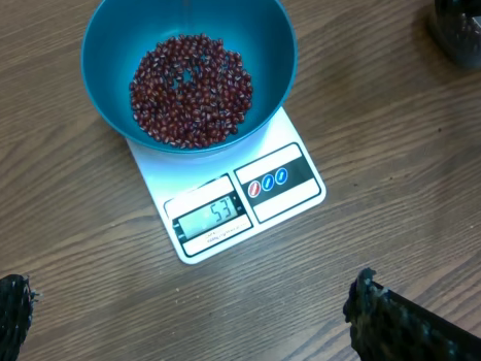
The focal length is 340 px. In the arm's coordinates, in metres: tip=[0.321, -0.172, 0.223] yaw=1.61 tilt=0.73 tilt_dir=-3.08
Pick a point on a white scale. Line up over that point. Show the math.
White scale: pixel (230, 191)
Where the gripper would land: (198, 277)
Error right in the picture ≈ 0.030 m
Error up in the picture ≈ 0.078 m
Picture right, in the arm's axes = (cos(yaw), sin(yaw)) = (cos(1.61), sin(1.61)) = (-0.039, 0.999)
Picture up, in the arm's axes = (-sin(yaw), cos(yaw)) = (-0.999, -0.039)
Move = error right * picture right + error up * picture up = 0.030 * (-0.039, 0.999) + 0.078 * (-0.999, -0.039) = (-0.079, 0.027) m
Goal = tip + move = (0.321, -0.172) + (-0.079, 0.027) = (0.242, -0.145) m
Distance to move = sqrt((-0.079)^2 + 0.027^2) = 0.083 m
Lined up already (within 0.02 m)? 0.083 >= 0.02, so no
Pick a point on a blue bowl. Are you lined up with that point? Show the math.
Blue bowl: pixel (141, 15)
Where the gripper would land: (198, 277)
Error right in the picture ≈ -0.050 m
Error up in the picture ≈ 0.224 m
Picture right, in the arm's axes = (cos(yaw), sin(yaw)) = (cos(1.61), sin(1.61)) = (-0.039, 0.999)
Picture up, in the arm's axes = (-sin(yaw), cos(yaw)) = (-0.999, -0.039)
Move = error right * picture right + error up * picture up = -0.050 * (-0.039, 0.999) + 0.224 * (-0.999, -0.039) = (-0.222, -0.059) m
Goal = tip + move = (0.321, -0.172) + (-0.222, -0.059) = (0.099, -0.231) m
Distance to move = sqrt((-0.222)^2 + (-0.059)^2) = 0.230 m
Lined up (within 0.02 m)? 0.230 >= 0.02, so no
